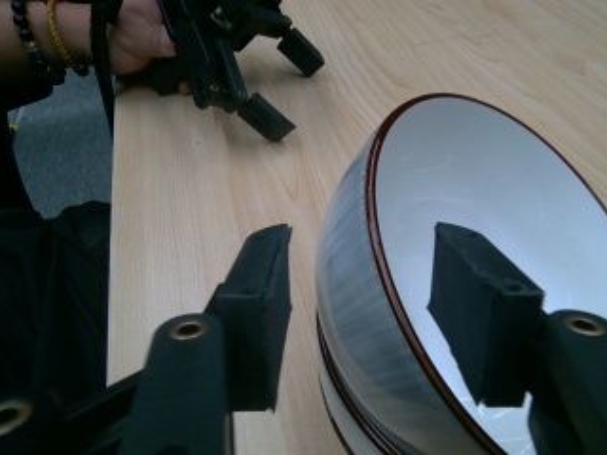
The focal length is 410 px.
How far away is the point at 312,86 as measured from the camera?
1.225 feet

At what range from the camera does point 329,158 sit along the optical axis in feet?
1.03

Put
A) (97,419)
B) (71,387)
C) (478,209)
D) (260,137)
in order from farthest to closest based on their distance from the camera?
(260,137) → (71,387) → (478,209) → (97,419)

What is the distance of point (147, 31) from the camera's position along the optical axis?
0.32m

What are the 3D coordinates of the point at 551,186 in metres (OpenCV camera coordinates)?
(0.097, -0.016, 0.155)

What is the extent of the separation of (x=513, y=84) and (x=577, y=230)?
256 mm

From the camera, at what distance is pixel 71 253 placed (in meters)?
0.34

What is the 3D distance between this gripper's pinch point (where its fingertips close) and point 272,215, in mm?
175

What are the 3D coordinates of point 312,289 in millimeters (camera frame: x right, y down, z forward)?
(5, 36, 244)

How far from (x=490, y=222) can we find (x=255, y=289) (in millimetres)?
122

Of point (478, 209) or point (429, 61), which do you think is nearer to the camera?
point (478, 209)

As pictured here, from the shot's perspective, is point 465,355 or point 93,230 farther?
point 93,230

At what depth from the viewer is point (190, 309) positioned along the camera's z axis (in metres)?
0.24

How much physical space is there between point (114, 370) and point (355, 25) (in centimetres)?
39.4

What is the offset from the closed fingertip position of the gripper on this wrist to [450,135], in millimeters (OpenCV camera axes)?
(38, -40, 36)

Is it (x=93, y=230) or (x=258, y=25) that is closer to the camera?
(x=258, y=25)

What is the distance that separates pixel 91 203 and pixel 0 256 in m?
0.10

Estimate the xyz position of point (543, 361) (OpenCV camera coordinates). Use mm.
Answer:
(39, 22, 64)

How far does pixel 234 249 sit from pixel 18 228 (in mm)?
205

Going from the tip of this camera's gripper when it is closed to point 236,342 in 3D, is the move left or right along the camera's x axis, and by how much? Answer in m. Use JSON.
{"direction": "left", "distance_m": 0.028}

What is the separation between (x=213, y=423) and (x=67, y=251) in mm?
344

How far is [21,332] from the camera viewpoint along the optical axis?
28.3cm

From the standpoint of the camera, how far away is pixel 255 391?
7.6cm

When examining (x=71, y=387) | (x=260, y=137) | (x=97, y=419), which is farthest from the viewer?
(x=260, y=137)

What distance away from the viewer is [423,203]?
0.16 m

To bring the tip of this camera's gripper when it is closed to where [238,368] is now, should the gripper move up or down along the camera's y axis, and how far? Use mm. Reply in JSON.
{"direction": "down", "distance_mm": 19}

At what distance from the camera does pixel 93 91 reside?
1489 millimetres
